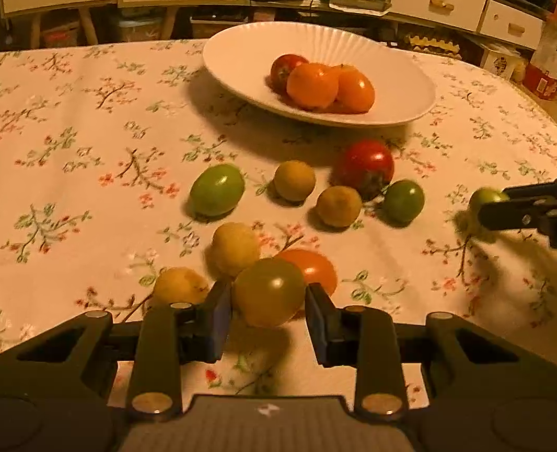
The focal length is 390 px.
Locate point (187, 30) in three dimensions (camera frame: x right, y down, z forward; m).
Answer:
(-0.305, -0.659, 1.171)

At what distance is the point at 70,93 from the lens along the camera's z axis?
0.304 m

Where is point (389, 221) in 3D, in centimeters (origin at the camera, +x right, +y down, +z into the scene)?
(7.3, -0.2, 25.0)

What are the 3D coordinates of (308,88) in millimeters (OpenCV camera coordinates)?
(24, -108, 294)

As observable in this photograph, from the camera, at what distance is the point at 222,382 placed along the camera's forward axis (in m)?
0.163

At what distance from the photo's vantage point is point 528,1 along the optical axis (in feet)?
4.155

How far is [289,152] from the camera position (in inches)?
11.27

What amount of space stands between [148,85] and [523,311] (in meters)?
0.355

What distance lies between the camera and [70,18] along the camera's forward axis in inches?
38.88

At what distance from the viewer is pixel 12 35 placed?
0.959 meters

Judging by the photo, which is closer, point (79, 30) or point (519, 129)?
point (519, 129)

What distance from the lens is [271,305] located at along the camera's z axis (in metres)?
0.147

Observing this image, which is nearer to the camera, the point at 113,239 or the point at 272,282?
the point at 272,282

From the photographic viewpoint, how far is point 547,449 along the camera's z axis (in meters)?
0.042

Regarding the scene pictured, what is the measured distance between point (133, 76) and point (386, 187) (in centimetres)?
25.4

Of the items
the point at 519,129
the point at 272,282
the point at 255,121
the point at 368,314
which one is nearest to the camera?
the point at 368,314

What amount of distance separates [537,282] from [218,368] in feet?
0.703

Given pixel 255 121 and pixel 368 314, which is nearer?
pixel 368 314

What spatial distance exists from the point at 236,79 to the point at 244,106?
25 mm

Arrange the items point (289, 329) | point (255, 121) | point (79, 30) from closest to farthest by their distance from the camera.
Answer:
point (289, 329)
point (255, 121)
point (79, 30)

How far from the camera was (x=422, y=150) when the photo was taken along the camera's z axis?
12.43 inches

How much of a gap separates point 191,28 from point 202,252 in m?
1.171

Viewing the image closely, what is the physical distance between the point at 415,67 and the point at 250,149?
201 millimetres
